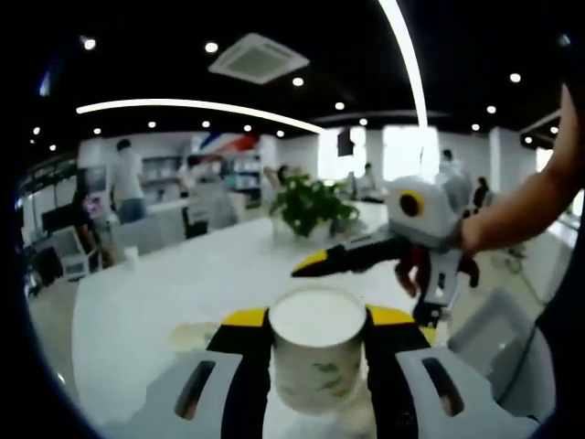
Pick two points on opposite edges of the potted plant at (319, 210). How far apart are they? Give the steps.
Actual size ≈ 36.0 cm
Endpoints: (276, 198), (356, 220)
Size in pixels = √((356 − 276)² + (220 − 198)²) = 83 px
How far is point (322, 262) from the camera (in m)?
0.220
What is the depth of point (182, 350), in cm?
21.4
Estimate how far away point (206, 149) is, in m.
4.501
